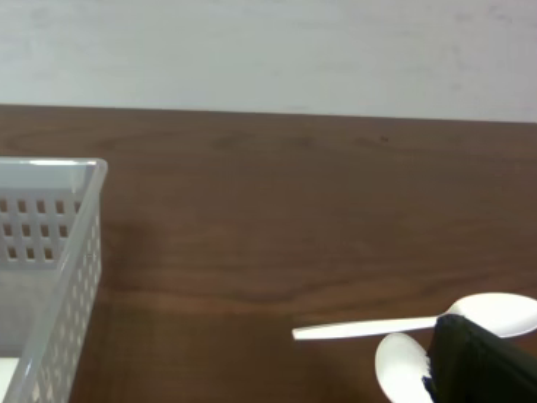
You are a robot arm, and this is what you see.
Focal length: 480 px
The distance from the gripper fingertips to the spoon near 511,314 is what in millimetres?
About 301 mm
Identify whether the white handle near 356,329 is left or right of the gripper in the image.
Right
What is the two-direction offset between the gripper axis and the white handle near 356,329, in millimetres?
100 mm to the right, 153 mm down
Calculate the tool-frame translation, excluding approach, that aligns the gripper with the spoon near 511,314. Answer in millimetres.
201 mm to the right, 142 mm down
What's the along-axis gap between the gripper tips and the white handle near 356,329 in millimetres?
About 171 mm
